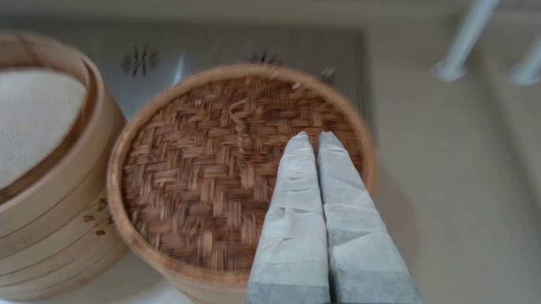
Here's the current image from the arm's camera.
Can you tell how far point column 370, row 84 is from the camera?
A. 1016mm
B. 605mm
B
What's the range from the camera to the lid located at column 204, row 172?
A. 322mm
B. 78mm
C. 158mm
A
How far away does point column 437, row 148 sit from the point where this was shot?
A. 1386mm
B. 846mm
C. 517mm
C
Which is closer: point column 406, row 240, point column 331, row 110?
A. point column 406, row 240
B. point column 331, row 110
B
If I'm looking through this camera, how far away is point column 455, row 112?
A. 552mm
B. 2013mm
C. 1307mm
D. 849mm
A
